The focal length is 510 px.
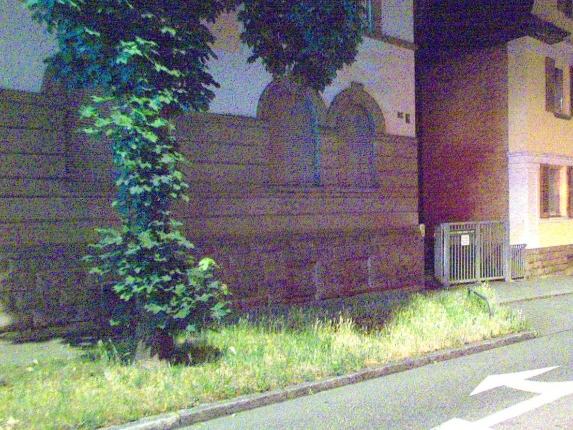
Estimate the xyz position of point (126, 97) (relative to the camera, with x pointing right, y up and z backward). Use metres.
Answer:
(-1.42, 1.01, -4.83)

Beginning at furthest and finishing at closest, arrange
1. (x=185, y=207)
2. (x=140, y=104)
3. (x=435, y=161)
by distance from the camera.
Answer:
(x=435, y=161), (x=185, y=207), (x=140, y=104)

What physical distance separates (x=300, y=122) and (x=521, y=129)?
26.0ft

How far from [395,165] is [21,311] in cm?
730

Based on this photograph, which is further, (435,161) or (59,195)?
(435,161)

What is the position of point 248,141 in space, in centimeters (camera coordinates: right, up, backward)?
(-62, 120, -882)

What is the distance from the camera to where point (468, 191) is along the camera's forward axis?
15758 millimetres

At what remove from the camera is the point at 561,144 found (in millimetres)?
15020

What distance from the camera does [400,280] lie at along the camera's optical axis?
10775 millimetres

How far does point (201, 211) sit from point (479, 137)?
1039 centimetres

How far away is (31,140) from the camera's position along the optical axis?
276 inches

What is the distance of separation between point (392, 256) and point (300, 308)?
114 inches

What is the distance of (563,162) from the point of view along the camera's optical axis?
49.8ft

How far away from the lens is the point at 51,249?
709 centimetres

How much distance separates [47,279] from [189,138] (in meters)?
2.81

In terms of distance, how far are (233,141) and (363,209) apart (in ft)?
10.4

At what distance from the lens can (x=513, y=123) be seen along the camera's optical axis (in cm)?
1440

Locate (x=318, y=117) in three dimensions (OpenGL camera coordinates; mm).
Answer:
(631, 1769, -9734)

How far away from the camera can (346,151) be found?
405 inches

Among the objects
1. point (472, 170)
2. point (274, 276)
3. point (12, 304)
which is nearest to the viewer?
point (12, 304)

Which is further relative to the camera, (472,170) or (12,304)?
(472,170)

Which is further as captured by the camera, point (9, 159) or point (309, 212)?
point (309, 212)

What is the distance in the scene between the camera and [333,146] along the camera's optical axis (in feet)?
32.4
